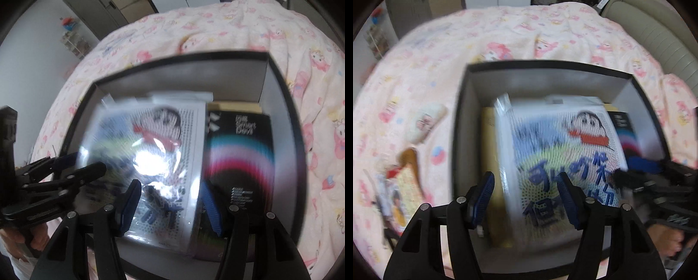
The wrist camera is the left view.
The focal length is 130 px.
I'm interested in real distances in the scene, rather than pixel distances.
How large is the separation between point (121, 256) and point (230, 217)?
158mm

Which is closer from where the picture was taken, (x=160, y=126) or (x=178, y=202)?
(x=178, y=202)

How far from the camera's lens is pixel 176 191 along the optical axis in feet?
0.40

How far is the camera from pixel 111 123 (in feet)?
0.55

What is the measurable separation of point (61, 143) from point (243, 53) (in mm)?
557

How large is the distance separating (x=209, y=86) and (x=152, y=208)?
0.587 ft

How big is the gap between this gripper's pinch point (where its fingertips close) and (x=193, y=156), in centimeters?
3.5

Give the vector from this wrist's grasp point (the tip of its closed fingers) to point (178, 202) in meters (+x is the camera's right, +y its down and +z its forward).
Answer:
(0.006, 0.016, -0.011)

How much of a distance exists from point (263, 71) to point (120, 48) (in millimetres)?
715

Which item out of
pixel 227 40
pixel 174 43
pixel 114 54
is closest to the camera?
pixel 227 40

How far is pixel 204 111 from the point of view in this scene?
14.5 cm

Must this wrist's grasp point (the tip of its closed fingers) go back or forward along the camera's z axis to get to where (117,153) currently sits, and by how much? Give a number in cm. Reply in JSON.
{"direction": "forward", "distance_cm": 2.0}

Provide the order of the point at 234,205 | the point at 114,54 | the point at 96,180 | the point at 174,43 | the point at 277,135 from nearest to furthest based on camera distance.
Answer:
1. the point at 234,205
2. the point at 277,135
3. the point at 96,180
4. the point at 174,43
5. the point at 114,54

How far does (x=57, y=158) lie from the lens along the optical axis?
0.14m

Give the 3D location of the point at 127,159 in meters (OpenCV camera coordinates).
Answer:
(-0.049, 0.014, 0.144)

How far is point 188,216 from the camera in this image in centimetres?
11.1

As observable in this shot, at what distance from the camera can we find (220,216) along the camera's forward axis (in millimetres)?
69

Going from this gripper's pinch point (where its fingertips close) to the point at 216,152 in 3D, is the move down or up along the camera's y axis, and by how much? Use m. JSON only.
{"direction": "up", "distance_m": 0.031}

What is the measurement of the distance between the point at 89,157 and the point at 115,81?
13.5 cm

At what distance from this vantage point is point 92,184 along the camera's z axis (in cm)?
14.2

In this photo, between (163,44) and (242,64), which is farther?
(163,44)

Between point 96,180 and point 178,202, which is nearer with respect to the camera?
point 178,202

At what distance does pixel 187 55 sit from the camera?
0.442 feet

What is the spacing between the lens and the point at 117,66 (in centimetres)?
33.2

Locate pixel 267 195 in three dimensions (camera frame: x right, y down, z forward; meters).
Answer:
(0.104, 0.052, 0.107)

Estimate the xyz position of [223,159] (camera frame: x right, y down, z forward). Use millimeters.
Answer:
(58, 14, 138)

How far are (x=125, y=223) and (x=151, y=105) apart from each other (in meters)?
0.14
